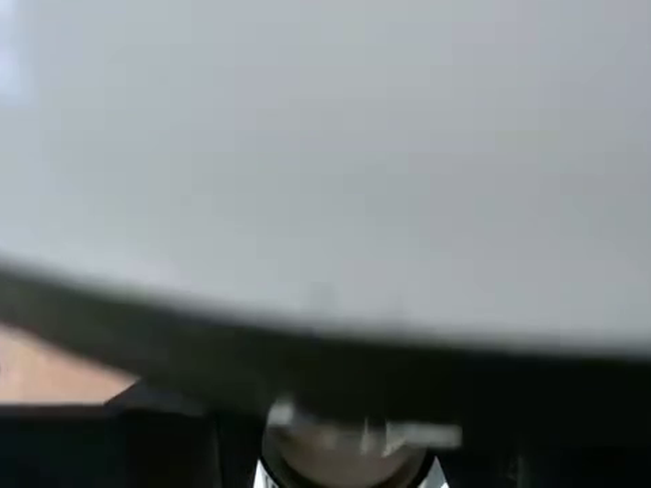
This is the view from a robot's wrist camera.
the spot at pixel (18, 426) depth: 3.3 centimeters.
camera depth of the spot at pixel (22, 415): 3.4 centimeters.
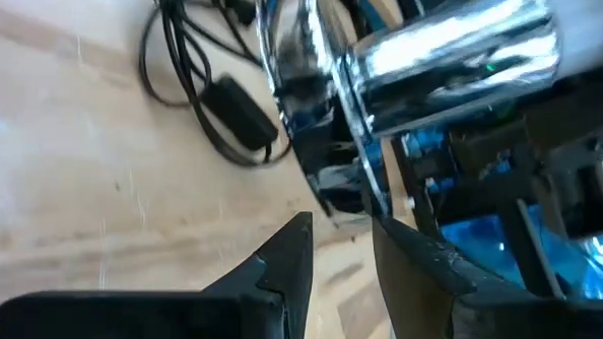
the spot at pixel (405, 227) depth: 8.8 centimeters.
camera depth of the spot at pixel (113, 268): 14.7 centimeters.
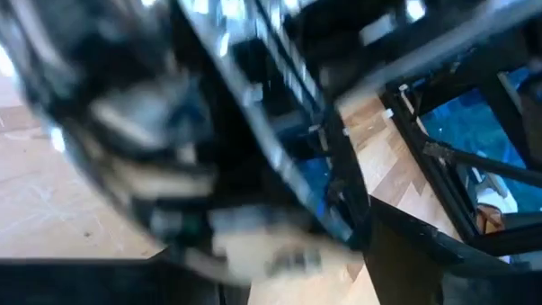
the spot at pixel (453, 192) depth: 56.5 centimeters.
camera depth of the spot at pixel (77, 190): 16.0 centimeters.
